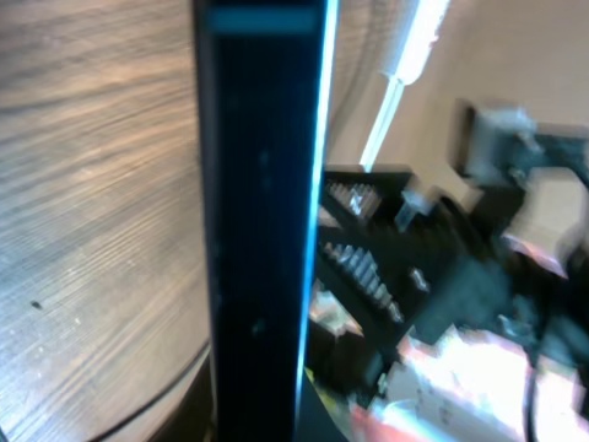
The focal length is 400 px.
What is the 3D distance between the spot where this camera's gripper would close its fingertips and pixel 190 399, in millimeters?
31

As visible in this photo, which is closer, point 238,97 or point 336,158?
point 238,97

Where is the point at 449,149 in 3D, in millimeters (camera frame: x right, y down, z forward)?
(324, -151, 871)

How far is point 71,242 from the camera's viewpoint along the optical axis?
0.180m

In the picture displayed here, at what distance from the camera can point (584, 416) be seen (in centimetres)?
25.5

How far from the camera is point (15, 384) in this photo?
0.618 feet

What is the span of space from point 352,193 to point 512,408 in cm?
33.8

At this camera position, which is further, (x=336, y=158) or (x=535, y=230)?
(x=535, y=230)

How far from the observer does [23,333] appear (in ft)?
0.584

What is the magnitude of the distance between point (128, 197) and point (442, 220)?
0.574ft

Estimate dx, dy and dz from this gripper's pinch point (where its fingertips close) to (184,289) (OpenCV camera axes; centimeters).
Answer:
(-7.5, 1.8, 20.6)

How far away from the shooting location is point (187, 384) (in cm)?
39.8

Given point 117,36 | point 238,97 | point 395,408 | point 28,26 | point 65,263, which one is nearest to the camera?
point 238,97

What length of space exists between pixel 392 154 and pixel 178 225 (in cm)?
56.6

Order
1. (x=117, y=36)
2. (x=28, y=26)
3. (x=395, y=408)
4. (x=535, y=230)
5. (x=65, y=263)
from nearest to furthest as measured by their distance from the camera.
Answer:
(x=28, y=26) → (x=117, y=36) → (x=65, y=263) → (x=395, y=408) → (x=535, y=230)

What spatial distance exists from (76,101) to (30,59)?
24 millimetres

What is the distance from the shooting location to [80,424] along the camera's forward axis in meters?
0.256

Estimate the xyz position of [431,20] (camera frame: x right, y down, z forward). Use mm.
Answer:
(150, -222, 454)

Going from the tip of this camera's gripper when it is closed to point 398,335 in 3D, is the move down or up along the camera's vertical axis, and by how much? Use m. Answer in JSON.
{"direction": "down", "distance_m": 0.023}

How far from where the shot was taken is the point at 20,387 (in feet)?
0.628

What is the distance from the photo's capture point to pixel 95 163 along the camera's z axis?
0.171 m

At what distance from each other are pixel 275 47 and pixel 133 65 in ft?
0.494

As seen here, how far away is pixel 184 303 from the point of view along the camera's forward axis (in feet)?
1.027

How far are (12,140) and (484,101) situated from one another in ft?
2.720

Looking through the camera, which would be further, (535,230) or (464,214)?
(535,230)

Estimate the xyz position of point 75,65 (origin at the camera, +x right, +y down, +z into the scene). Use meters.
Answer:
(-0.082, -0.058, 0.143)

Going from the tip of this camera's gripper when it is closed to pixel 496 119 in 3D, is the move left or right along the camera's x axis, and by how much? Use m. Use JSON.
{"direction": "right", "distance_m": 0.111}
